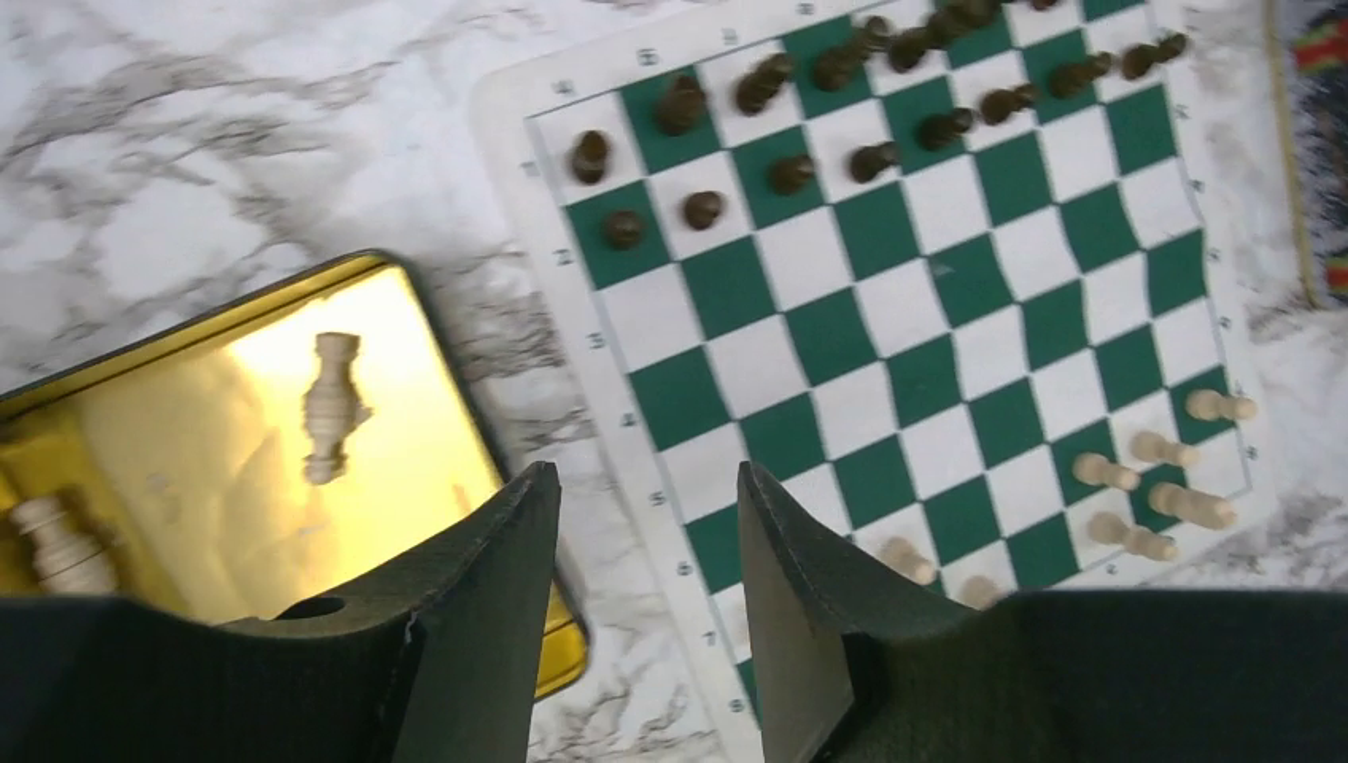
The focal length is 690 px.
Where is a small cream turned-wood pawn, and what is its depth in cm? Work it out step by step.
Location: (1143, 544)
Edges: (1089, 522), (1177, 553)
Apparent span = √((1177 - 1089)² + (553 - 522)²) = 93 px
Actual span ≈ 4.2 cm
Depth = focal length · actual span / apparent span = 690 · 4.2 / 93 = 31.2 cm
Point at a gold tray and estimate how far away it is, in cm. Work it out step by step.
Location: (156, 433)
Edges: (83, 529), (454, 376)
Apparent span = √((454 - 83)² + (529 - 376)²) = 401 px
Actual span ≈ 14.8 cm
Depth = focal length · actual span / apparent span = 690 · 14.8 / 401 = 25.5 cm
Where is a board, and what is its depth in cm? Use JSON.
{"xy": [924, 329], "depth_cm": 32.0}
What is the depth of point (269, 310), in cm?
25.7
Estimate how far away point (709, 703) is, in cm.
32.2
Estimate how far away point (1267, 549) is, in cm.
38.0
